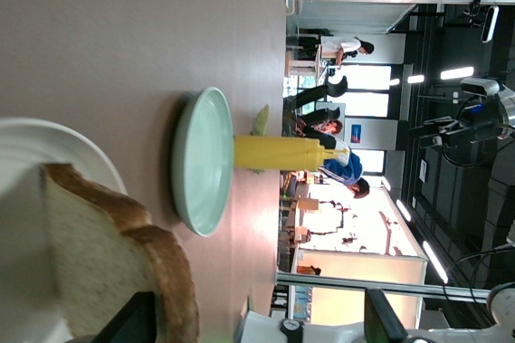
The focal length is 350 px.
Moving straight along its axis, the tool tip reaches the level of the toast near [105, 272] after 1.0 centimeters.
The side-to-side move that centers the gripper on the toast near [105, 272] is 7.9 centimeters to the left.
